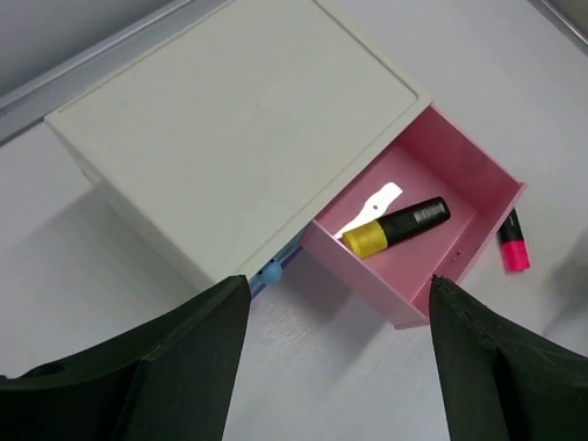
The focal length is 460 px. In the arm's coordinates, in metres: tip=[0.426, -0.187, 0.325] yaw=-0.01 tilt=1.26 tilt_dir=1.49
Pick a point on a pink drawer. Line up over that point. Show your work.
Pink drawer: pixel (432, 160)
Spot straight below the gripper: (279, 368)
Gap right in the image ≈ 0.129 m
Gap up in the image ≈ 0.181 m
Image right, in the arm's axes = (cos(yaw), sin(yaw)) = (cos(-0.01), sin(-0.01)) = (1.000, -0.010)
Image up, in the arm's axes = (-sin(yaw), cos(yaw)) = (0.010, 1.000)
Move = gap right * image right + gap up * image up = 0.129 * (1.000, -0.010) + 0.181 * (0.010, 1.000) = (0.131, 0.180) m
Target = tip + move = (0.426, -0.187) + (0.131, 0.180) = (0.557, -0.007) m
Length of the move = sqrt(0.131^2 + 0.180^2) = 0.223 m
Lined up before the move (within 0.02 m)? 0.223 >= 0.02, so no
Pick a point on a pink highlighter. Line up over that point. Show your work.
Pink highlighter: pixel (515, 253)
Spot straight below the gripper: (279, 368)
Gap right in the image ≈ 0.262 m
Gap up in the image ≈ 0.128 m
Image right, in the arm's axes = (cos(yaw), sin(yaw)) = (cos(-0.01), sin(-0.01)) = (1.000, -0.010)
Image up, in the arm's axes = (-sin(yaw), cos(yaw)) = (0.010, 1.000)
Move = gap right * image right + gap up * image up = 0.262 * (1.000, -0.010) + 0.128 * (0.010, 1.000) = (0.263, 0.125) m
Target = tip + move = (0.426, -0.187) + (0.263, 0.125) = (0.689, -0.062) m
Length of the move = sqrt(0.263^2 + 0.125^2) = 0.291 m
Lined up before the move (within 0.02 m)? 0.291 >= 0.02, so no
